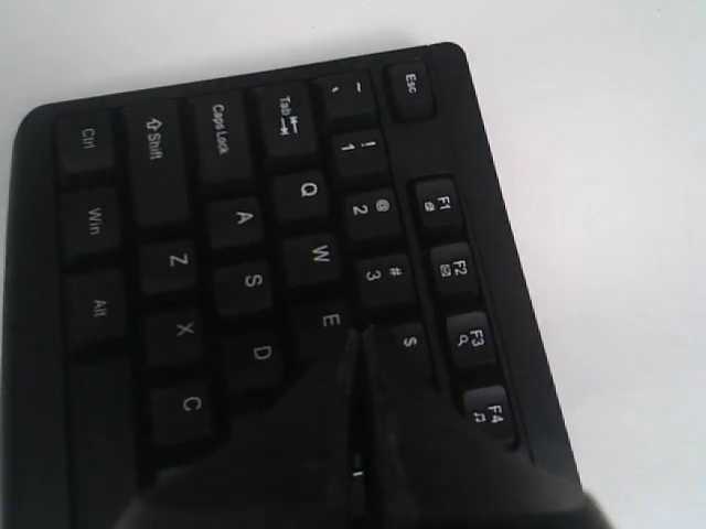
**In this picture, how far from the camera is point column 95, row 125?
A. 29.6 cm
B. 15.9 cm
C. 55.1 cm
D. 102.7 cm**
B

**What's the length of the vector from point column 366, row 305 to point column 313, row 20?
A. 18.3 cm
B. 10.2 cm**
B

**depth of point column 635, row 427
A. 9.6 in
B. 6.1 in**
B

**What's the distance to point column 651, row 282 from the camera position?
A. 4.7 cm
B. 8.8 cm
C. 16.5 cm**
C

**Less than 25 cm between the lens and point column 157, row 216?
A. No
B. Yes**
B

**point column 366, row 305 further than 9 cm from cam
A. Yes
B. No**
A

